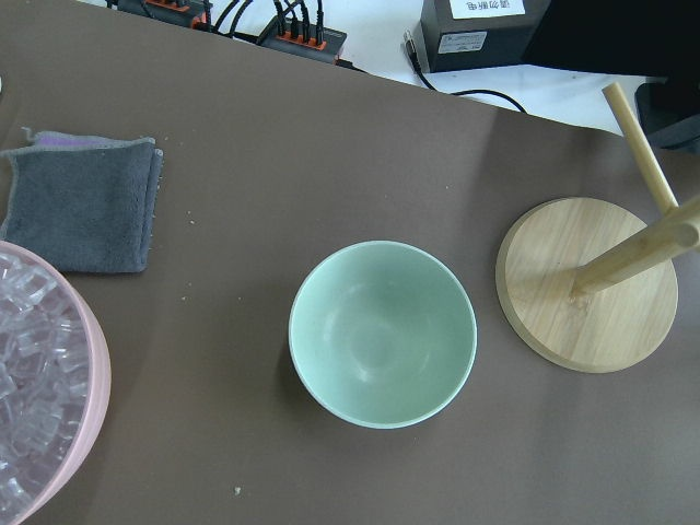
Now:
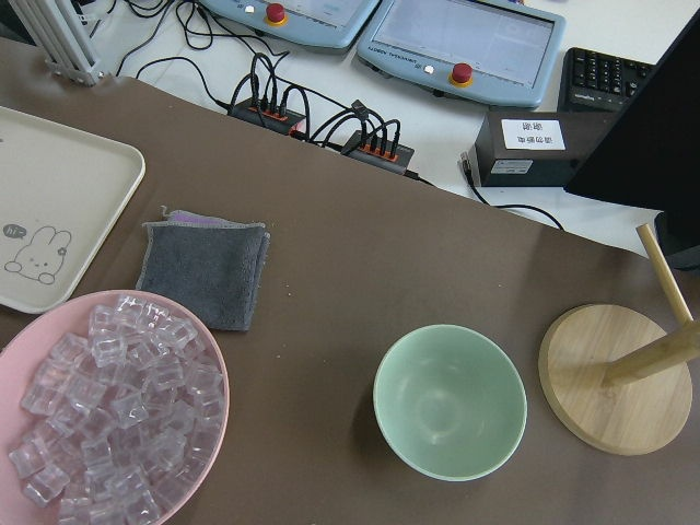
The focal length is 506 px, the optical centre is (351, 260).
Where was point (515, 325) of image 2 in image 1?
[467, 233]
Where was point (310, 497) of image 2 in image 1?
[231, 456]
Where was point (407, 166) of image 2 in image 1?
[339, 55]
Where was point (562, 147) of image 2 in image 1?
[522, 11]
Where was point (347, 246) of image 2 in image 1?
[259, 157]
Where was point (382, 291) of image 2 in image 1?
[305, 208]
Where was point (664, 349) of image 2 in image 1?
[643, 246]
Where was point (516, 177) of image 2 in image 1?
[470, 56]
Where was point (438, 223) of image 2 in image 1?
[369, 118]
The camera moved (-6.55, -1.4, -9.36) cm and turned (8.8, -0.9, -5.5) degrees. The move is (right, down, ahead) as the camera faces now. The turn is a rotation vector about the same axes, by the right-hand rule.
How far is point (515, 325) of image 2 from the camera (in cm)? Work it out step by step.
In image 1: (467, 233)
Lens distortion: small
Corrected for the turn = (467, 233) rotated by (-8.8, 0.9, 5.5) degrees = (474, 323)
Disparity in x = 474 - 515 = -41 px
Pixels from centre = 474 - 351 = 123 px
Depth = (focal length × move right - pixels from centre × move ahead) / disparity = (506 × (-6.55) - 123 × (-9.36)) / (-41) = (-3314.3 - (-1151.28)) / (-41) = -2163.02 / (-41) = 52.8 cm
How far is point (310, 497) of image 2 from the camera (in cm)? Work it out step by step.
In image 1: (231, 456)
Lens distortion: small
Corrected for the turn = (231, 456) rotated by (-8.8, 0.9, 5.5) degrees = (207, 537)
Disparity in x = 207 - 310 = -103 px
Pixels from centre = 207 - 351 = -144 px
Depth = (focal length × move right - pixels from centre × move ahead) / disparity = (506 × (-6.55) - (-144) × (-9.36)) / (-103) = (-3314.3 - 1347.84) / (-103) = -4662.14 / (-103) = 45.3 cm
